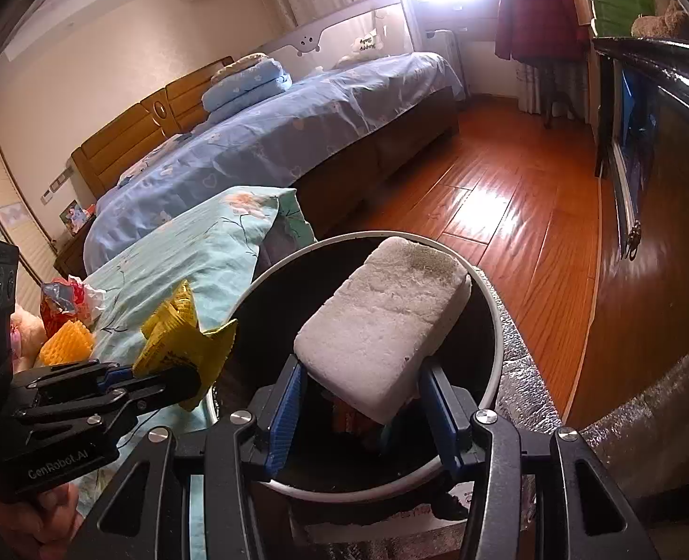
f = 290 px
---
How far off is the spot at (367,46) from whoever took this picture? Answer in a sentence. Its depth is about 139.5cm.
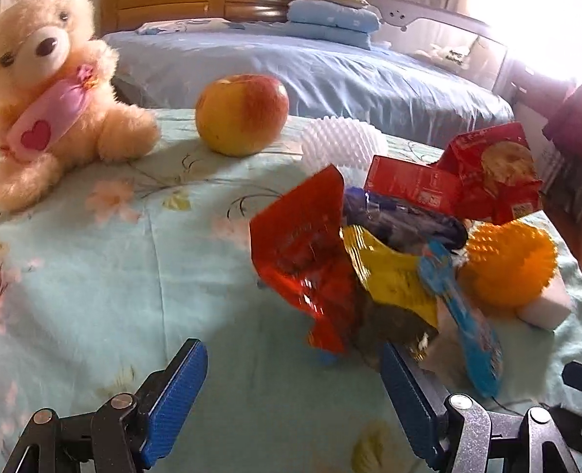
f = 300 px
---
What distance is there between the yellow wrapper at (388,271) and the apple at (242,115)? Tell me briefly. About 19.2cm apart.
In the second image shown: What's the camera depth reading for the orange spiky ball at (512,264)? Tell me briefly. Approximately 15.6cm.
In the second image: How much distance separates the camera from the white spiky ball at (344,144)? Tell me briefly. Approximately 24.8cm.
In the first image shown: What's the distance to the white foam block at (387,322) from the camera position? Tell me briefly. Roughly 11.1cm.
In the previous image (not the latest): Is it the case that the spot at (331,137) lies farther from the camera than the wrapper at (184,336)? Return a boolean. True
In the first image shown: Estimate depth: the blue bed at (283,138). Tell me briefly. About 72.7cm from the camera.
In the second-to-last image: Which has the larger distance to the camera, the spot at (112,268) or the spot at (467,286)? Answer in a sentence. It would be the spot at (112,268).
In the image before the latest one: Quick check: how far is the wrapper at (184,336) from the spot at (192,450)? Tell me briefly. approx 8.0cm
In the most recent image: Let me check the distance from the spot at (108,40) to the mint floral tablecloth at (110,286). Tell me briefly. Around 191.2cm.
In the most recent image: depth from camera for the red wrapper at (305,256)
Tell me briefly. 14.2cm, roughly.
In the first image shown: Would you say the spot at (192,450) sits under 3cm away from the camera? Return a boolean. False
